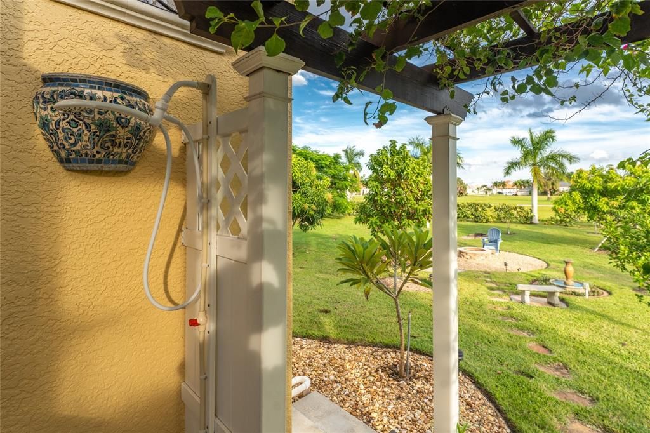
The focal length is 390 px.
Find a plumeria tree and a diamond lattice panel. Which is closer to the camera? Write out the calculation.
Plumeria tree: at (386, 266), depth ≈ 348.8 cm
Diamond lattice panel: at (233, 185), depth ≈ 160.8 cm
Compare the depths: 160.8 < 348.8
Answer: diamond lattice panel
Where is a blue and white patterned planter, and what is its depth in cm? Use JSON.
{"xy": [91, 124], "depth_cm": 150.5}
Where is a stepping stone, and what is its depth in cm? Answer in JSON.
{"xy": [573, 398], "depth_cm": 405.1}
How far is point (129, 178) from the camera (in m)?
1.697
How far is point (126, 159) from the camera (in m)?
1.621
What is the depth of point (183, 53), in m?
1.814
